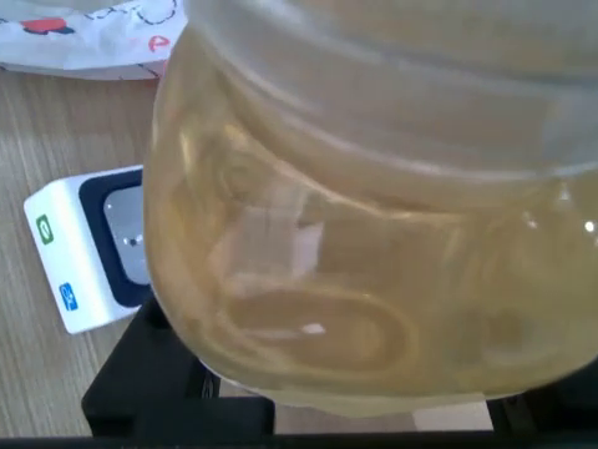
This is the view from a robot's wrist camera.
How far away from the viewer does the spot at pixel column 35, row 213 sit? A rough figure will do. Don't use digits.
Answer:
Twenty-six centimetres
The spot at pixel column 133, row 39: less than 51 centimetres from camera? (yes/no)
Answer:
Yes
Please tell me the depth of the spot at pixel column 64, row 137 as seen from the camera. A rough figure will do. Don't use digits.
Answer:
Thirty centimetres
